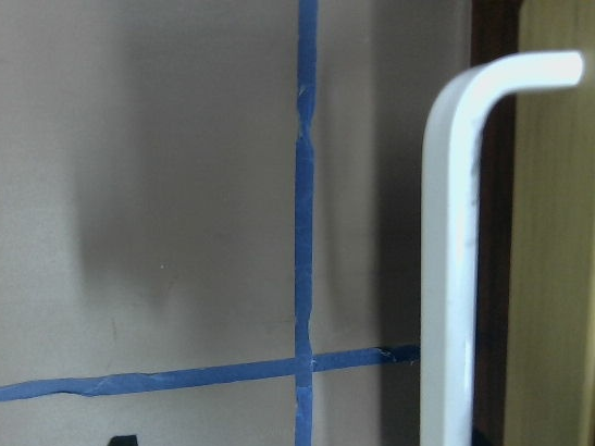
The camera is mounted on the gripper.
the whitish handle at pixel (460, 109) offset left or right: 1.9 in to the right
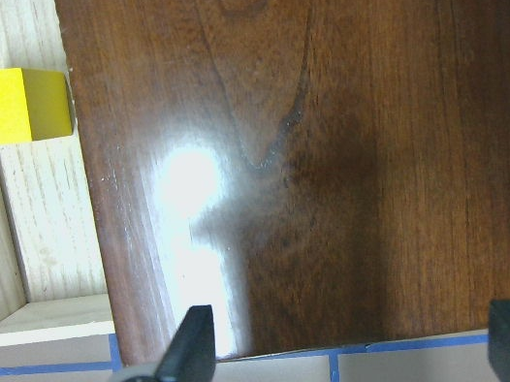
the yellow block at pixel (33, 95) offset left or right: 8.0 in to the left
